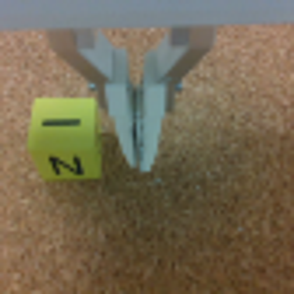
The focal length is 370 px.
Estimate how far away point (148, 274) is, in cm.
19.2
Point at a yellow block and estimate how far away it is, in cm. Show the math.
Location: (64, 141)
Edges: (64, 99), (64, 176)
Apparent span = 176 - 99 = 77 px
Physical span ≈ 4.3 cm
Depth = focal length × physical span / apparent span = 370 × 4.3 / 77 = 20.7 cm
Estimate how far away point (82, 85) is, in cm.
25.8
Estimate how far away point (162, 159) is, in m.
0.228
